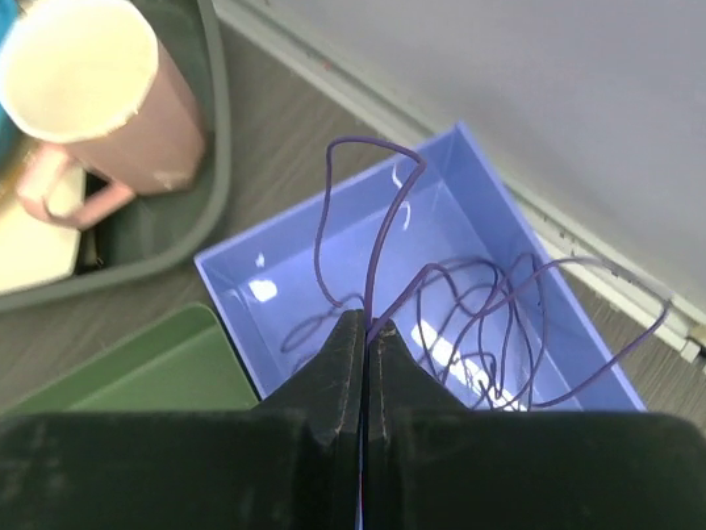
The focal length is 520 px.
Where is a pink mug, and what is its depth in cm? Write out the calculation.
Location: (90, 82)
Edge pixels: (25, 131), (176, 67)
Size in the image = √((176 − 25)² + (131 − 67)²) = 164 px
Physical size ≈ 8.0 cm
Depth = focal length × physical size ÷ size in the image = 520 × 8.0 ÷ 164 = 25.4 cm
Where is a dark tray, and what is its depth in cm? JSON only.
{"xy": [151, 236], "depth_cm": 35.0}
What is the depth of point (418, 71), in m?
0.372
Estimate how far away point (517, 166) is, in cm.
38.9
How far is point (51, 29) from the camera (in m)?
0.264
